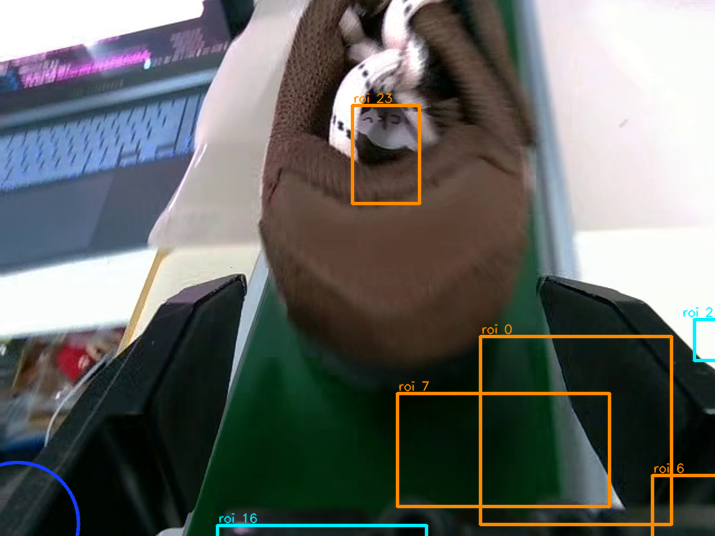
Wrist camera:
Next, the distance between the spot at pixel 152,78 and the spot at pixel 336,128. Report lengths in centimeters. They're about 37.7 centimeters apart.
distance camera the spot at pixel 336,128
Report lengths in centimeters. Around 10.0 centimeters.
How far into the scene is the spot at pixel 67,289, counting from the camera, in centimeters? Roughly 32.2 centimeters from the viewpoint.
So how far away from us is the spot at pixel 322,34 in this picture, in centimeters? About 10.5 centimeters from the camera.
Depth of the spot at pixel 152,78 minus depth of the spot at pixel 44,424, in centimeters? Estimated -21.5 centimeters.
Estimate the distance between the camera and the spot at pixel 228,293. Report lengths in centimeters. The spot at pixel 228,293 sits about 8.9 centimeters away.
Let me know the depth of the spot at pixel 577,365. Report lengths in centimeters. Its depth is about 8.8 centimeters.
